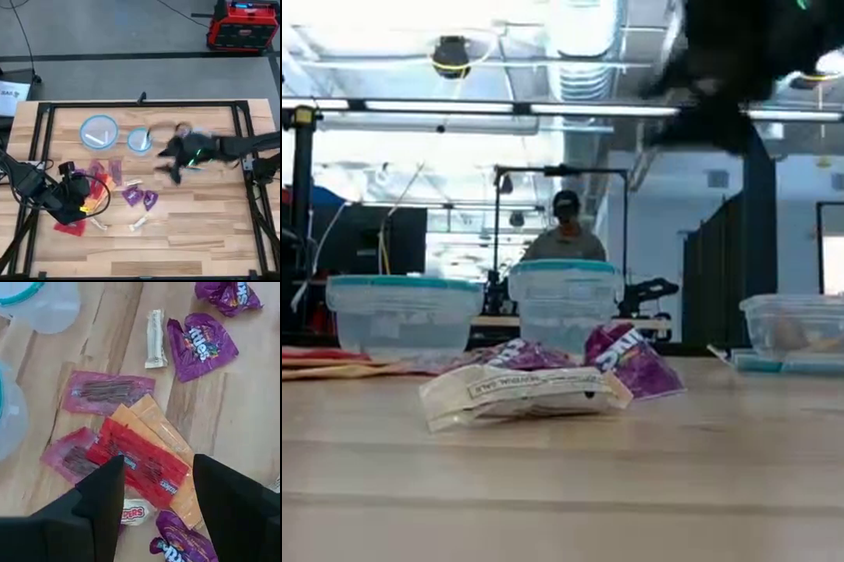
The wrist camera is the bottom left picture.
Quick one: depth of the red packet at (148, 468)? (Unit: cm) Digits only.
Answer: 28.3
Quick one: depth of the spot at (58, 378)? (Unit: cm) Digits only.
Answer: 34.3
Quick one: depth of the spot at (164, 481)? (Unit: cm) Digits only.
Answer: 27.8
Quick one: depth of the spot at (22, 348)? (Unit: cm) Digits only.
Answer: 36.8
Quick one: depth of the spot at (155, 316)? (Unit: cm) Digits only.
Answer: 32.3
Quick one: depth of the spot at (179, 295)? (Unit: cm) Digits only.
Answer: 32.9
